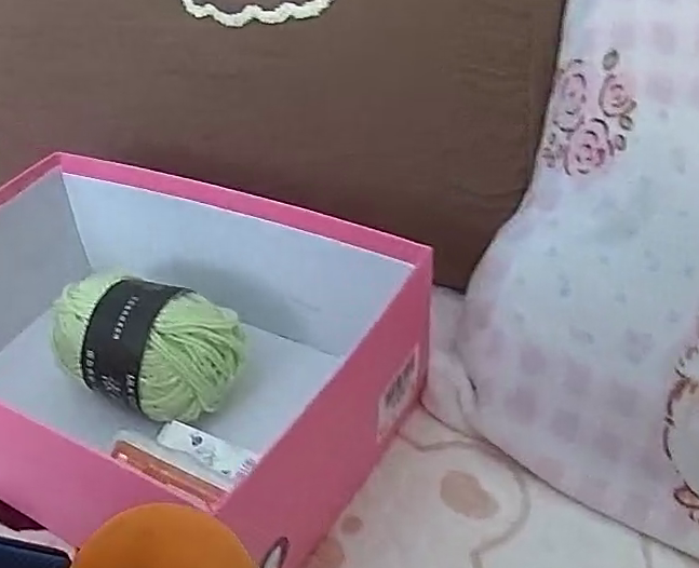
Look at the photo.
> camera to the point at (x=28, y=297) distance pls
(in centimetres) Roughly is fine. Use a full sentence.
The point at (x=28, y=297) has a depth from the camera of 55cm.
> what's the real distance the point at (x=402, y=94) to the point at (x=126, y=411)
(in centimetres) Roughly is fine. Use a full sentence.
distance from the point at (x=402, y=94) to the point at (x=126, y=411) is roughly 27cm
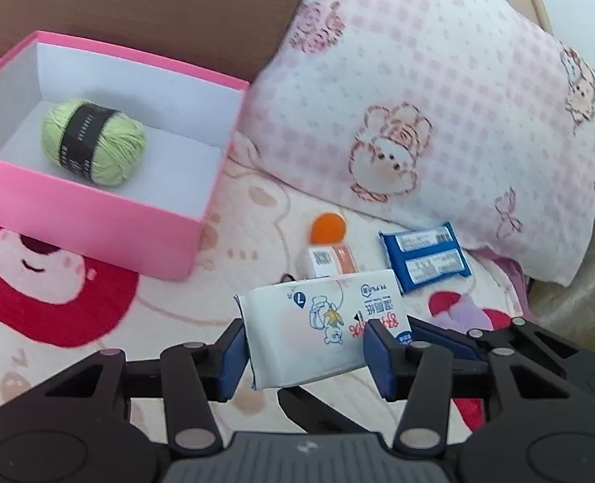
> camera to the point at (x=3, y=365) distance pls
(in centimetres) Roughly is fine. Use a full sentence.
The point at (x=3, y=365) has a depth from the camera of 24cm.
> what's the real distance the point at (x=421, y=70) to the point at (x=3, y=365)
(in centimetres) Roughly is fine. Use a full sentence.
distance from the point at (x=421, y=70) to the point at (x=3, y=365) is roughly 56cm
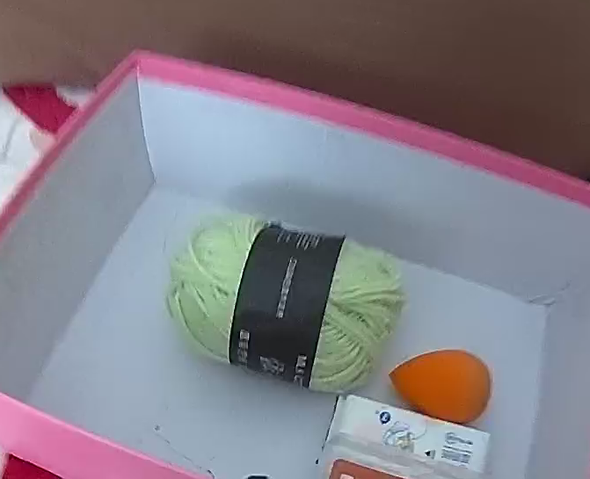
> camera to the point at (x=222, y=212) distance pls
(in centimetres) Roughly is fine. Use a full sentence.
The point at (x=222, y=212) has a depth from the camera of 43cm.
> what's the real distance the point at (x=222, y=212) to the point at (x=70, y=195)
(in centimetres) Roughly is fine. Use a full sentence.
distance from the point at (x=222, y=212) to the point at (x=70, y=195) is roughly 11cm
